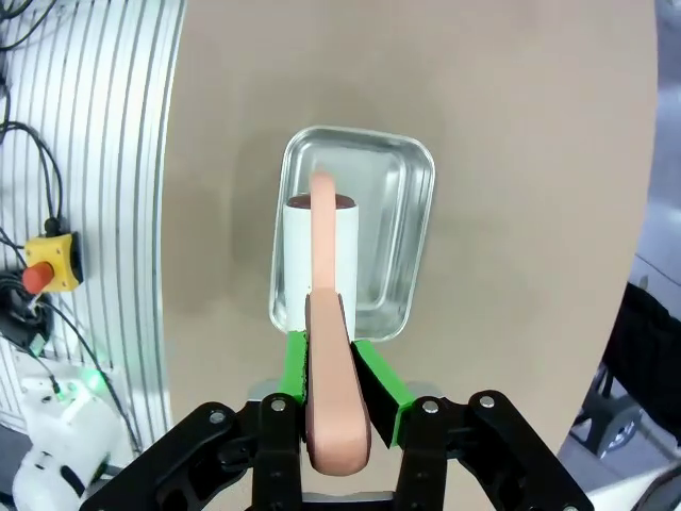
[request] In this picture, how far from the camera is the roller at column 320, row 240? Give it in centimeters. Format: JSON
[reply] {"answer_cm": 18.4}
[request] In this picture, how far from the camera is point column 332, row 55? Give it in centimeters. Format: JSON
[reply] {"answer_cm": 32.9}
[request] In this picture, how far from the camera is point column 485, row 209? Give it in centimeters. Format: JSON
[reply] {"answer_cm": 38.8}
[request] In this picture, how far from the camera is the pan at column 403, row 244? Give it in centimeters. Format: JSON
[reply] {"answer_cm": 34.3}
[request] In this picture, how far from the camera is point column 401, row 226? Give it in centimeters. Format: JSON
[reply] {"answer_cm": 33.9}
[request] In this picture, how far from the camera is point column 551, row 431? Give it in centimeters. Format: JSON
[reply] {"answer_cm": 50.1}
